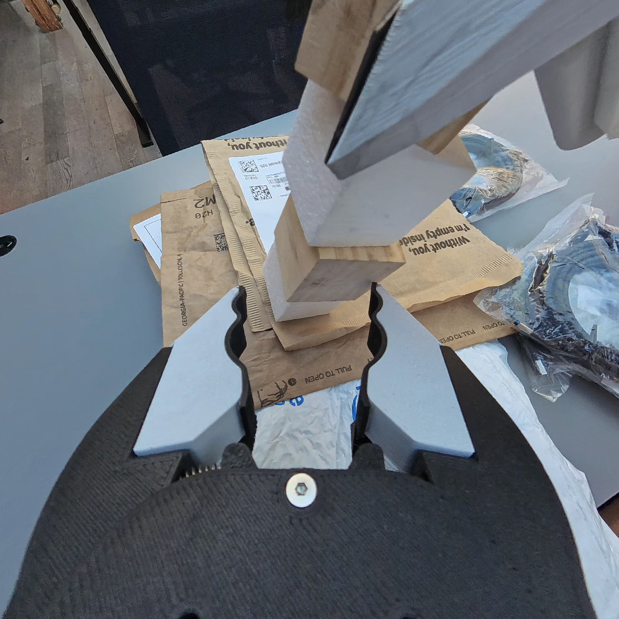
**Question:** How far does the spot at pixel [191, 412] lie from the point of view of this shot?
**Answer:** 6.9 cm

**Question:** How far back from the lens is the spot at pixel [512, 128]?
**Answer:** 37.4 cm

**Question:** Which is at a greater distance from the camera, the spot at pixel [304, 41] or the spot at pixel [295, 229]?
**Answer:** The spot at pixel [295, 229]

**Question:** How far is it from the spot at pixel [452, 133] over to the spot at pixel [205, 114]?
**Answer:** 58.9 cm

